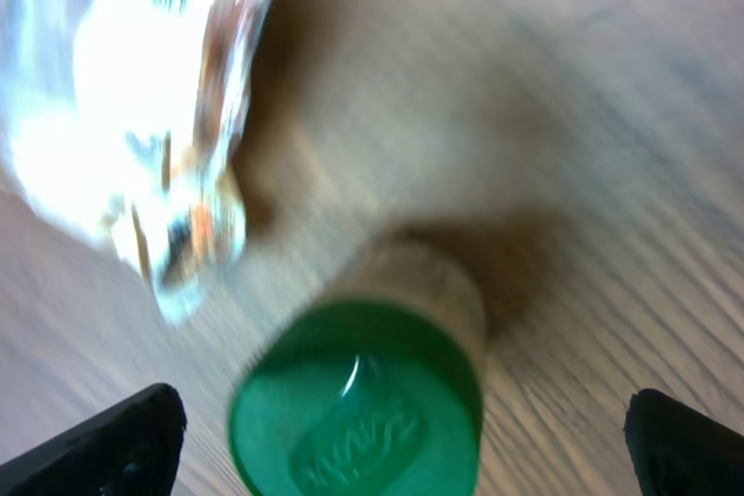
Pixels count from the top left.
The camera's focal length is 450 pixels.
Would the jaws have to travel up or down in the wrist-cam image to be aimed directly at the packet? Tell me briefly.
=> Needs to go up.
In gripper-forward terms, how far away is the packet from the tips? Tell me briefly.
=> 8 centimeters in the pointing direction.
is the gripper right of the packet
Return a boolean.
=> true
